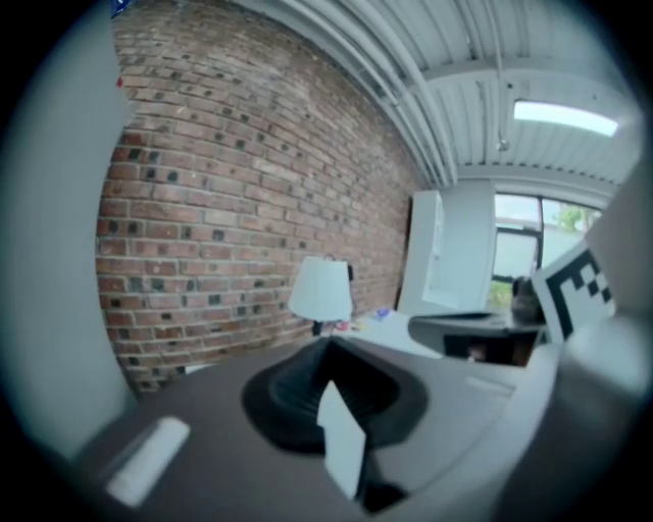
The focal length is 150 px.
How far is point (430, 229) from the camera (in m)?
1.38
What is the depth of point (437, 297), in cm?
156.2
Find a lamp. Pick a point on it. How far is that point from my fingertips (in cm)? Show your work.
Where the fingertips would meet: pixel (337, 331), depth ≈ 11.0 cm
Lamp: pixel (320, 288), depth ≈ 44.0 cm
Ahead = object depth − fingertip depth = 44.0 − 11.0 = 33.0 cm
Right of the fingertips ≈ -2.7 cm
Down from the fingertips ≈ 2.5 cm
Straight-line distance = √(ahead² + right² + down²) = √(33.0² + (-2.7)² + 2.5²) = 33.2 cm
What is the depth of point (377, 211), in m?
1.12
